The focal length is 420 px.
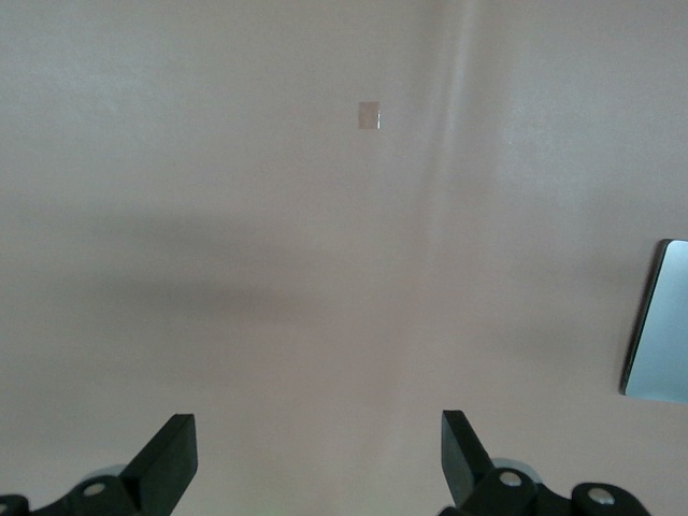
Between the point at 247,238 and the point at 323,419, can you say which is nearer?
the point at 247,238

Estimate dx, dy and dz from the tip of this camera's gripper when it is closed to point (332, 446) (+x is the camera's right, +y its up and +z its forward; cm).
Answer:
(-1.0, -18.9, 40.2)

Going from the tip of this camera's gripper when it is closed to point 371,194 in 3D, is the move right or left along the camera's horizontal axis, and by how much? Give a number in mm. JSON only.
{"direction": "right", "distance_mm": 38}

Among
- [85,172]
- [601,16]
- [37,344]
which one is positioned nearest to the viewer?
[601,16]

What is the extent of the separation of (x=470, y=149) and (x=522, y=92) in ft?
0.271

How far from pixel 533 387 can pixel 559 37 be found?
0.419 meters

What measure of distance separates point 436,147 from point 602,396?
392 millimetres

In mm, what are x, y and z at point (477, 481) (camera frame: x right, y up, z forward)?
(35, -59, 111)

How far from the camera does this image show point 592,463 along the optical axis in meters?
0.567

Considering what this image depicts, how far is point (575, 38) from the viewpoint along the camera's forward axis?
0.447 meters

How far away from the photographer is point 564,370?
53.6 centimetres

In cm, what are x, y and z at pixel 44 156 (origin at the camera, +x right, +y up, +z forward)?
(-35.5, 12.5, 48.4)

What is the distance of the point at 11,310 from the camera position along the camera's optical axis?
0.528 m

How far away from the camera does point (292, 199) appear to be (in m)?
0.491

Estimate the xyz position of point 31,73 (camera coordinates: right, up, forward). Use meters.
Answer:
(-0.353, 0.212, 0.463)

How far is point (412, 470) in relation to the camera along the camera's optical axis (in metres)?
0.574

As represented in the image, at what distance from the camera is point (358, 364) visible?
0.538 m

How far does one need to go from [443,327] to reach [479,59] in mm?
313

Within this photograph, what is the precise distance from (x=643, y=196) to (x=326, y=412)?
18.58 inches

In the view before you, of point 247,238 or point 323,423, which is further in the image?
point 323,423

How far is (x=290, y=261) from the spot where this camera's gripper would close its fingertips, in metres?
0.354

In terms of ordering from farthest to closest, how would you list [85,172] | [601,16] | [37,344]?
1. [37,344]
2. [85,172]
3. [601,16]

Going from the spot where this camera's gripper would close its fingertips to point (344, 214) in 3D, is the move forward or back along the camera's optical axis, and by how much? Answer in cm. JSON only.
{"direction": "forward", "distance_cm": 33.0}

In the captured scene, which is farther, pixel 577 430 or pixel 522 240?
pixel 577 430

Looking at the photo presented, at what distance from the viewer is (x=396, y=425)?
55.7 centimetres

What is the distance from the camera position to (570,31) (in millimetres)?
446

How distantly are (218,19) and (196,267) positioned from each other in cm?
28.0
